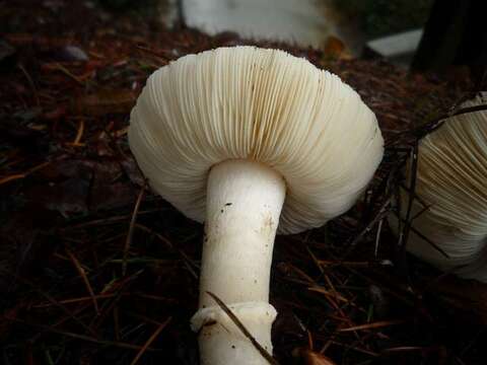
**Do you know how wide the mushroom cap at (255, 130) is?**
91 mm

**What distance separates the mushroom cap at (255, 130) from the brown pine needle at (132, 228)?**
75 mm

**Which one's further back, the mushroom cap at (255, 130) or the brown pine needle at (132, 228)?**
the brown pine needle

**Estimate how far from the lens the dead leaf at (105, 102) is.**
357 mm

